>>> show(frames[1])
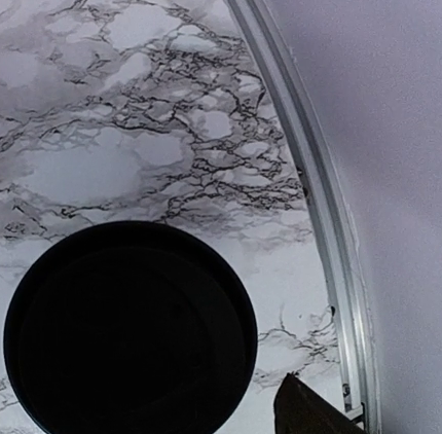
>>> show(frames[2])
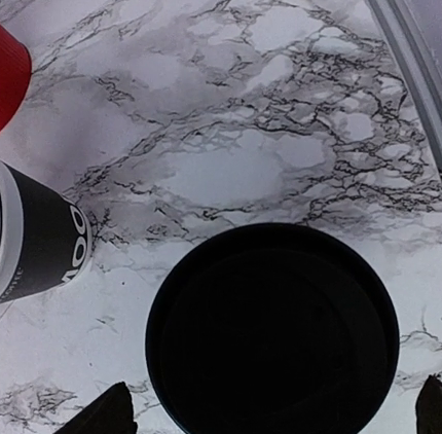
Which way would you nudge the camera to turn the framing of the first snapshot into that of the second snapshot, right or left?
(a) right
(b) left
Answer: b
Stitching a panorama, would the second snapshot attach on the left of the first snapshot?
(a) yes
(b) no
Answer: a
